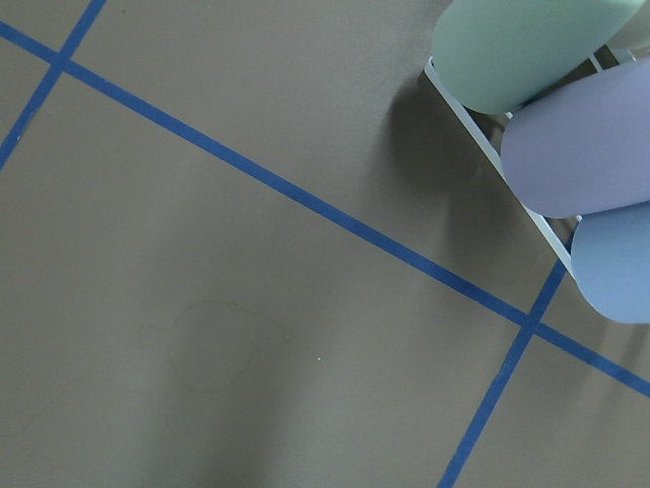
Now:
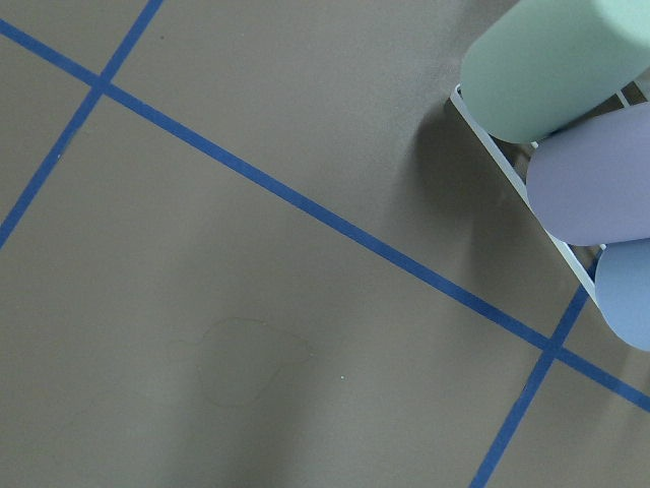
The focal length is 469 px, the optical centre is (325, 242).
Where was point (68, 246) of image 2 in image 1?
[31, 231]
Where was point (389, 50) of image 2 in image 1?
[361, 21]
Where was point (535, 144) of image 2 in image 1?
[510, 115]
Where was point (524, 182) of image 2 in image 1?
[499, 154]
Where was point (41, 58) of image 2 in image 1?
out of view
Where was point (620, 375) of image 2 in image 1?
[598, 349]
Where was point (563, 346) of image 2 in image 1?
[541, 321]
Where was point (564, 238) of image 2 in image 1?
[540, 210]
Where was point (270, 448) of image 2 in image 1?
[247, 433]
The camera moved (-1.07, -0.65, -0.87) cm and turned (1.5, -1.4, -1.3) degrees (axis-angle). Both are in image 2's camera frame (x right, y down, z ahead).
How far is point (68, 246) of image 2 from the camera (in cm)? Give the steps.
Match in image 1: (31, 231)
Lens distortion: small
With the camera's turn undone = (31, 231) rotated by (-1.5, 1.4, 1.3) degrees = (47, 237)
Shift in x = 47 - 68 = -21 px
Pixels from centre = 47 - 325 = -278 px
Depth = (focal length × move right - pixels from centre × move ahead) / shift = (469 × (-1.07) - (-278) × (-0.87)) / (-21) = (-501.83 - 241.86) / (-21) = -743.69 / (-21) = 35.4 cm
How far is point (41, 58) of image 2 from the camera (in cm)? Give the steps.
Match in image 1: out of view, so can't triangulate
Depth ≈ 36.6 cm
